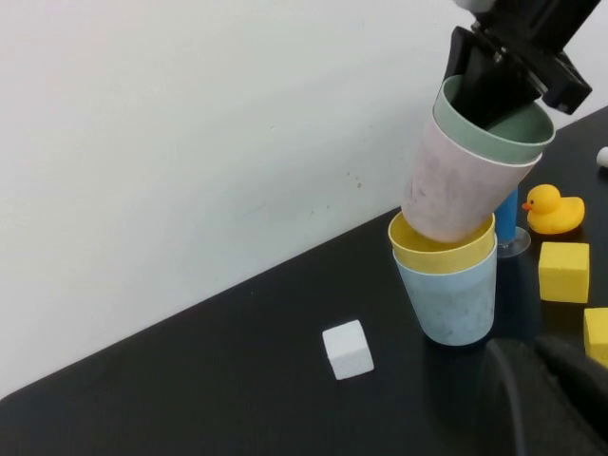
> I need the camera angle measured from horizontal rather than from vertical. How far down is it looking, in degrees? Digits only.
29
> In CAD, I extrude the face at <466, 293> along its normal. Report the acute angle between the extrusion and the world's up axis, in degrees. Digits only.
81
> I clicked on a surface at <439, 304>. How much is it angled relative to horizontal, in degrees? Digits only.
81
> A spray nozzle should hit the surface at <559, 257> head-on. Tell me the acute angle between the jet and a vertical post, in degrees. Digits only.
1
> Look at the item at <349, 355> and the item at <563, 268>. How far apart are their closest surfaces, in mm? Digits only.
152
